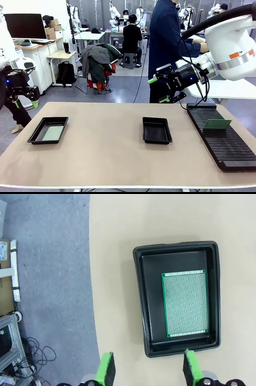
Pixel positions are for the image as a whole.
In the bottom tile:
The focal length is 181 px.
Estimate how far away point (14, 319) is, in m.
1.09
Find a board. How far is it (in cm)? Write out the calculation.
Position in the image: (185, 304)
Endpoints: (183, 271), (189, 335)
Apparent size = √((189 − 183)² + (335 − 271)²) = 64 px
Physical size ≈ 12.0 cm
Depth = focal length × physical size ÷ apparent size = 181 × 12.0 ÷ 64 = 33.9 cm
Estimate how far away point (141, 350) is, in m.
0.34
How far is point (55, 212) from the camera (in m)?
1.04
